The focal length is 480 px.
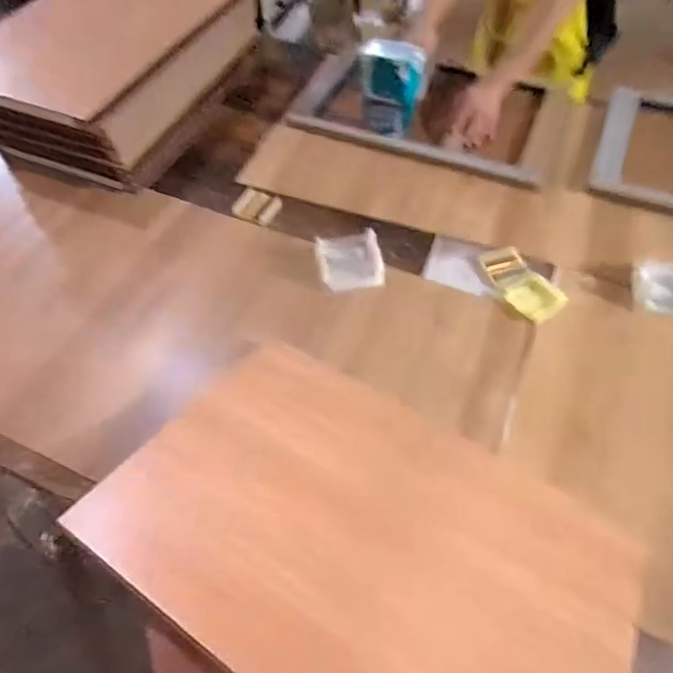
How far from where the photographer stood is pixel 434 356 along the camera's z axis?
2.456ft

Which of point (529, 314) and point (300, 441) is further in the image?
point (529, 314)

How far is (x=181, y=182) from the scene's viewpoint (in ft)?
3.312

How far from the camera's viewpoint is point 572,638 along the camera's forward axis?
18.85 inches

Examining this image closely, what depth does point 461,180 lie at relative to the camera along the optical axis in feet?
3.224

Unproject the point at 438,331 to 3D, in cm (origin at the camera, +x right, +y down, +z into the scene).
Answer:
(16.3, -0.8, 77.7)

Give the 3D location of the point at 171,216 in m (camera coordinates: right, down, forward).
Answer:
(-0.306, -0.223, 0.901)

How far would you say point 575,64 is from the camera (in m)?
1.167

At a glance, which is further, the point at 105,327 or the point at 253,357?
the point at 105,327

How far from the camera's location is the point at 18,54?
3.158ft

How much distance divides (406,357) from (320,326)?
0.146 metres

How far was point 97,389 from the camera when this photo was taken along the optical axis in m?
0.728

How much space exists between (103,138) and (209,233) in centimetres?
23.9

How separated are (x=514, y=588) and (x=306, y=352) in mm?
406

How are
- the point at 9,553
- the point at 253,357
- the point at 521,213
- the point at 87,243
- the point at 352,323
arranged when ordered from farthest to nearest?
1. the point at 9,553
2. the point at 521,213
3. the point at 87,243
4. the point at 352,323
5. the point at 253,357

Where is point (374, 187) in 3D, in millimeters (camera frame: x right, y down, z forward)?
(79, -306, 992)

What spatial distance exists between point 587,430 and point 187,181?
877 mm

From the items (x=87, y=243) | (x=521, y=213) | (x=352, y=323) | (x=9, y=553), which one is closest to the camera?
(x=352, y=323)

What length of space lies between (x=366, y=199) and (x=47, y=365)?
634mm

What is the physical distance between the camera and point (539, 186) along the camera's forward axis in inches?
38.19

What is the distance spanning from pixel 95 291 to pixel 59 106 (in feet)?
1.742

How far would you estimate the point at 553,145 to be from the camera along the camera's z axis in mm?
1023

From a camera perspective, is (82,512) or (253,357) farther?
(253,357)
